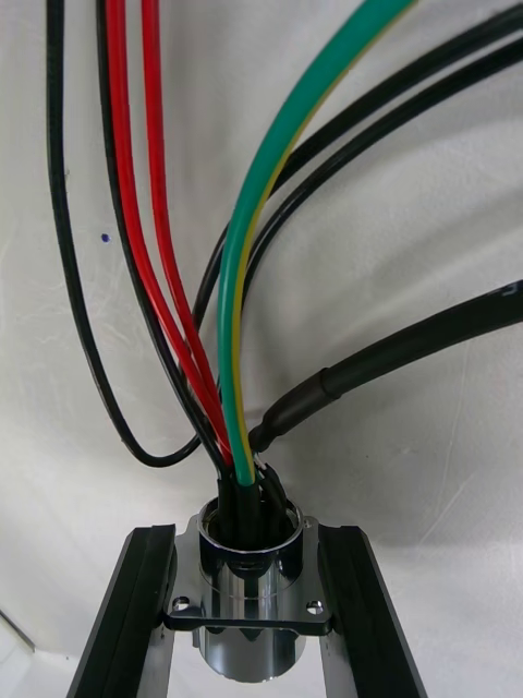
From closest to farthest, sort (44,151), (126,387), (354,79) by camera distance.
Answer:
(354,79), (44,151), (126,387)

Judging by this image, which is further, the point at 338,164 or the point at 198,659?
the point at 198,659

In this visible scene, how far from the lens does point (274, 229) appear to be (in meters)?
0.070

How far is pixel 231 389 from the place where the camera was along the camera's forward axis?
7.4 cm

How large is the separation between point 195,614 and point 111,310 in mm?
66

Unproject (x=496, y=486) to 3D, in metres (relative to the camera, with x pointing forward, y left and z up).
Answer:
(0.080, -0.045, -0.026)

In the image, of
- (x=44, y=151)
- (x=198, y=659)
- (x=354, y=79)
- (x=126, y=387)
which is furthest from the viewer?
(x=198, y=659)

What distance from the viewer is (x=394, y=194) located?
0.061 m

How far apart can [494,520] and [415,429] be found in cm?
2.6

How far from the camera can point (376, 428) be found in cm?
8.3

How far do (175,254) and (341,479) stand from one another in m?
0.059

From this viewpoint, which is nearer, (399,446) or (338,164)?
(338,164)

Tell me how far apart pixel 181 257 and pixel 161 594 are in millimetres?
67

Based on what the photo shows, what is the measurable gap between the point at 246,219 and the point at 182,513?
0.094 m

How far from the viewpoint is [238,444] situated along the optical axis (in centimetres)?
8.0

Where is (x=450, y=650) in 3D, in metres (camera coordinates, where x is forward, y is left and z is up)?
(0.108, -0.049, -0.078)

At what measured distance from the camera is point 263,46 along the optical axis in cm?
5.8

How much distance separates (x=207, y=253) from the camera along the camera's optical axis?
0.256 feet

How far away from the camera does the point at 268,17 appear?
0.184 ft

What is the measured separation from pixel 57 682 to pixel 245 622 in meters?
0.250

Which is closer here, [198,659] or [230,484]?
[230,484]

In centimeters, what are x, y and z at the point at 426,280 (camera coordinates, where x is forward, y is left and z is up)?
(6.6, -2.6, 1.0)

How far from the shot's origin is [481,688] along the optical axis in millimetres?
111
